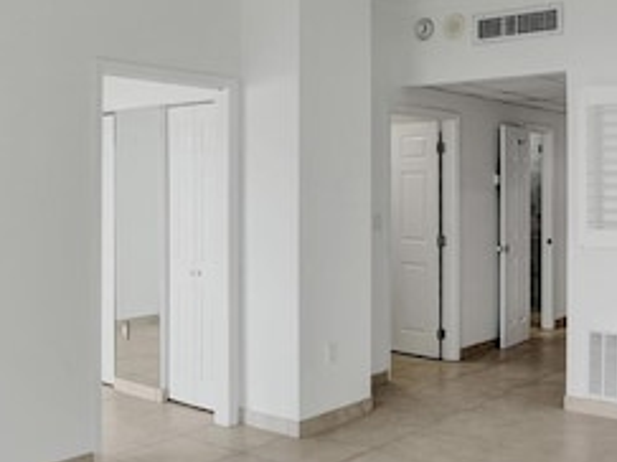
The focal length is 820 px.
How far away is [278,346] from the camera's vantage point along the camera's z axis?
502cm

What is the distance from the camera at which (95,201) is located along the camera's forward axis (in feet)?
14.2

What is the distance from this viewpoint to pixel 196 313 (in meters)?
5.46

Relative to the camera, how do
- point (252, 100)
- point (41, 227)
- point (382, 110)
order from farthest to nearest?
point (382, 110) → point (252, 100) → point (41, 227)

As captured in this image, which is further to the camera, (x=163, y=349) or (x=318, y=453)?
(x=163, y=349)

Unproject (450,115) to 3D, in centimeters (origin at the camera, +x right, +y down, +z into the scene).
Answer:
(119, -97, 680)

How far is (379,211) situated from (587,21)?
6.55ft

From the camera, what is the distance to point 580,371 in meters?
5.45

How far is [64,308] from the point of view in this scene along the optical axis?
4.24 metres

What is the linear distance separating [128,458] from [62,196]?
4.94 ft

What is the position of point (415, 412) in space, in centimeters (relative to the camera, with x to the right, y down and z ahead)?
(71, 119, 550)

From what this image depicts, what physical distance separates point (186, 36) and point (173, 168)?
112 centimetres

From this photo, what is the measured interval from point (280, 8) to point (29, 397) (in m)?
2.59

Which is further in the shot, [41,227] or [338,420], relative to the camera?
[338,420]

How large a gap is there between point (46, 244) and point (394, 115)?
335 centimetres

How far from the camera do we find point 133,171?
843 centimetres

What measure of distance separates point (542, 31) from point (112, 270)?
345cm

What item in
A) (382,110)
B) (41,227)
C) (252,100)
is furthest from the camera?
(382,110)

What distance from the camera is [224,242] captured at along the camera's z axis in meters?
5.15

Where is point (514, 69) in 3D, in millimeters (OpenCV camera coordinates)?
(1426, -1123, 5638)

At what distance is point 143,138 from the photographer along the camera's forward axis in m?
8.35

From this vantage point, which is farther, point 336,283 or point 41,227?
point 336,283

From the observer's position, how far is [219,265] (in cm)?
522
